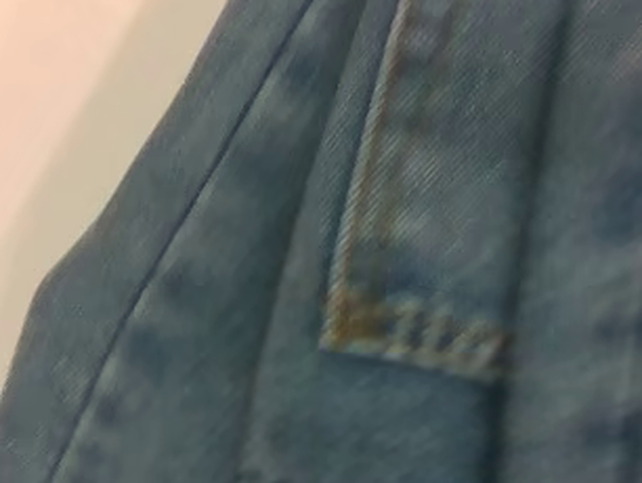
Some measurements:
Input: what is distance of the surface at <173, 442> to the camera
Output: 11.1 inches.
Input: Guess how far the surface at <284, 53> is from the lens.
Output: 11.0 inches.
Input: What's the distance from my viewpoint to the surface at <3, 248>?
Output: 11.7 inches.
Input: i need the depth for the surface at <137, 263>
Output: 11.2 inches.
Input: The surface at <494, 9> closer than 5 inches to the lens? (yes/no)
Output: No.
